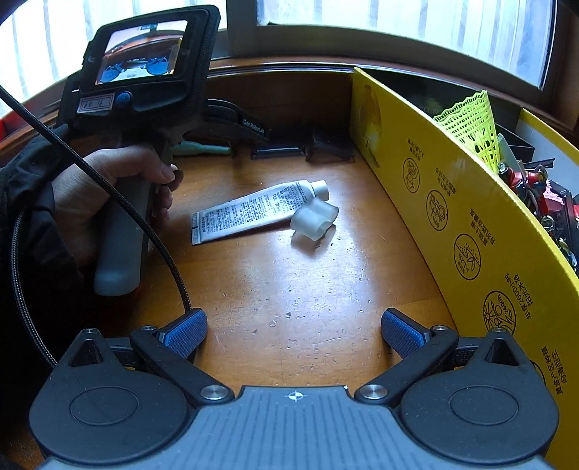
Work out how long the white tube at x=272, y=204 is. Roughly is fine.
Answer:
12 centimeters
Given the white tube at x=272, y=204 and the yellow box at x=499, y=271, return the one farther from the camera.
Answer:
the white tube
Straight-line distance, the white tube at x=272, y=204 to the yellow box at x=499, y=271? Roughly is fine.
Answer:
18 centimeters
